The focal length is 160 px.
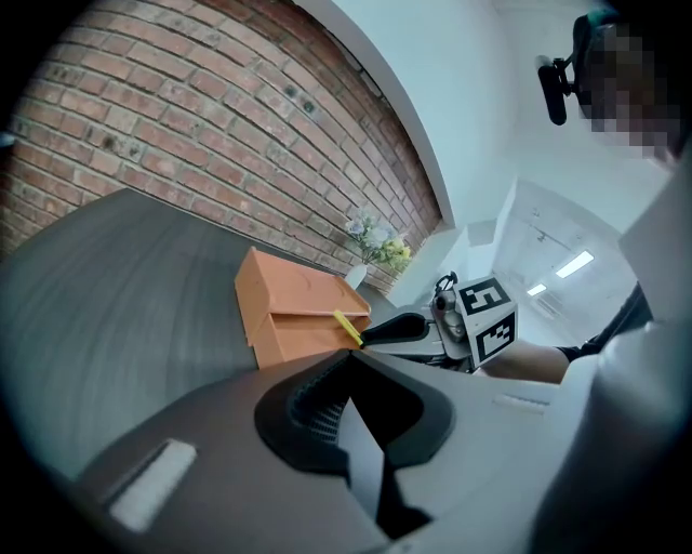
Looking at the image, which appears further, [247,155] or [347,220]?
[347,220]

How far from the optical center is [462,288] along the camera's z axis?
0.19 metres

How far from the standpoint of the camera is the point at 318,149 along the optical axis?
0.44 metres

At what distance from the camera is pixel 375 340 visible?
0.20 m

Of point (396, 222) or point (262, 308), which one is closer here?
point (262, 308)

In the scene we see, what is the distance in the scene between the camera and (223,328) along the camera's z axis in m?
0.18

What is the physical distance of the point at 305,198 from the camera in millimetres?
507

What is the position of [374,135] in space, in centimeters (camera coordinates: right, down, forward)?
(10.2, -51.7, 49.4)

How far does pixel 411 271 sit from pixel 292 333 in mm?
1042

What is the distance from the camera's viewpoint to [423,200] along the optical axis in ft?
2.77

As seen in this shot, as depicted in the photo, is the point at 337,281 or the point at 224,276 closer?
the point at 224,276

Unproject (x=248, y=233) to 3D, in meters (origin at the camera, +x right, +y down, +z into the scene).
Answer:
(-0.312, -0.132, 0.462)

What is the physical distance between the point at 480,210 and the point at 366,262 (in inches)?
37.53

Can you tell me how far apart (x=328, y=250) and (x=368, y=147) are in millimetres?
434

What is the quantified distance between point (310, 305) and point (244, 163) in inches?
16.94

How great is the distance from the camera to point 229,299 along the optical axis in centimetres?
23.0

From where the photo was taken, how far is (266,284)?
188 mm
